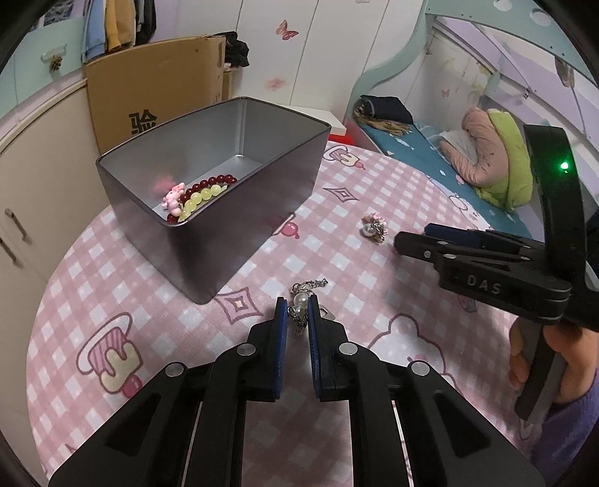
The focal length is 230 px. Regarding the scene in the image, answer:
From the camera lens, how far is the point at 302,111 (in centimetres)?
119.4

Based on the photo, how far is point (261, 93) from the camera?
1.160m

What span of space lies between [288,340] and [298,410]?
41 mm

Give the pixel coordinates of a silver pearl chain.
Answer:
(302, 299)

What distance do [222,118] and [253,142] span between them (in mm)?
44

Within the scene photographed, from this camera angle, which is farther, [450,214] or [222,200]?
[450,214]

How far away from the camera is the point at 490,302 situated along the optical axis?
0.086m

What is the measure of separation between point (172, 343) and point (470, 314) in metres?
0.232

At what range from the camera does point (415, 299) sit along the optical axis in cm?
15.9

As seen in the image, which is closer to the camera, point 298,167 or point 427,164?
point 298,167

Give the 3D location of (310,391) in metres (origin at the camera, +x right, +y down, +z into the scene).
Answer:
(0.008, 0.077, 0.109)

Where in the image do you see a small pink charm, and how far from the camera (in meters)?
[172, 194], 0.165 meters

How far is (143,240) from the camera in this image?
0.109m

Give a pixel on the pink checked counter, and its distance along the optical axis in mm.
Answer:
(112, 299), 113 mm

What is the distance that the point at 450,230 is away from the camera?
0.172 metres

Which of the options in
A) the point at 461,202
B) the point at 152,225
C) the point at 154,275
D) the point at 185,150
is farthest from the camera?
the point at 461,202

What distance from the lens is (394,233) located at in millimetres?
198

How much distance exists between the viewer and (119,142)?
56.6 cm

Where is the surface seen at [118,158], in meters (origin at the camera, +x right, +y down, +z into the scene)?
(-0.112, -0.058, 0.106)

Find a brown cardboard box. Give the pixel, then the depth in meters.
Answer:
(157, 89), 0.472 meters

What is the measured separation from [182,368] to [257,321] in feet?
0.221
